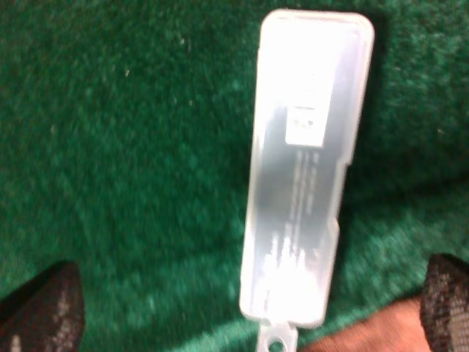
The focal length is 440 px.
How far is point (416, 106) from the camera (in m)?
0.16
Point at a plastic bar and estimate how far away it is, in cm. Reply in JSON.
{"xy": [307, 161], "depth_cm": 15.8}
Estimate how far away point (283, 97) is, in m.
0.15
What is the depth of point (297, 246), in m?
0.17
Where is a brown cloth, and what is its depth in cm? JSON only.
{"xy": [366, 334], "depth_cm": 19.2}
